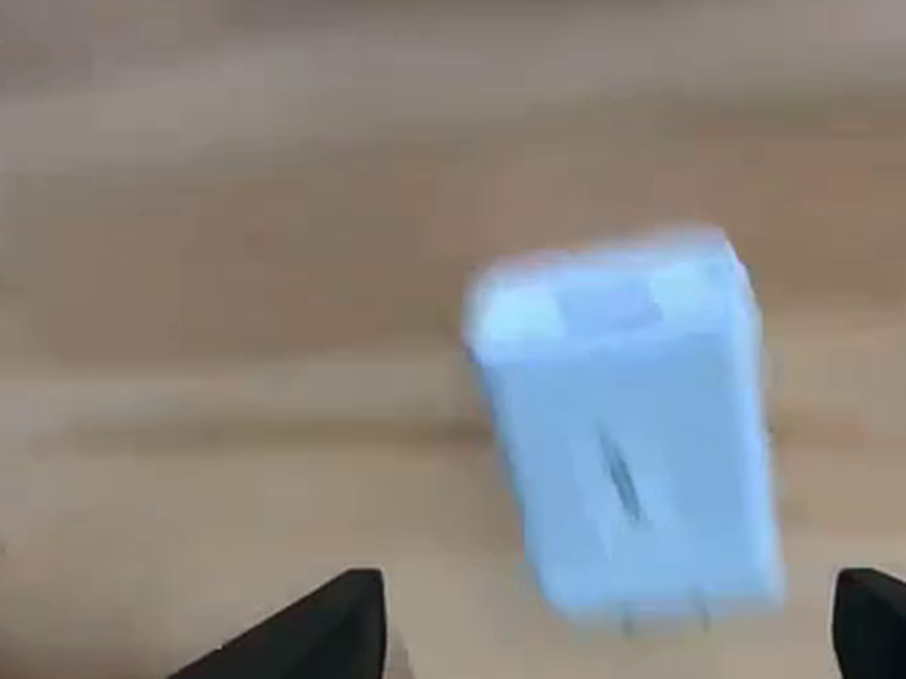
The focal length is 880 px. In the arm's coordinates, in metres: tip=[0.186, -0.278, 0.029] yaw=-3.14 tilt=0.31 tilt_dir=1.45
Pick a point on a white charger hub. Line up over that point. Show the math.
White charger hub: pixel (612, 331)
Where the gripper would land: (608, 519)
Gap right in the picture ~ -0.001 m
Gap up in the picture ~ 0.028 m
Picture right, in the arm's axes = (cos(yaw), sin(yaw)) = (cos(-3.14), sin(-3.14)) = (-1.000, -0.002)
Picture up, in the arm's axes = (-sin(yaw), cos(yaw)) = (0.002, -1.000)
Move = gap right * picture right + gap up * picture up = -0.001 * (-1.000, -0.002) + 0.028 * (0.002, -1.000) = (0.001, -0.028) m
New position = tip + move = (0.186, -0.278) + (0.001, -0.028) = (0.187, -0.306) m
Distance to move = sqrt(0.001**2 + (-0.028)**2) = 0.028 m
Already lined up (within 0.02 m)? 0.028 >= 0.02, so no
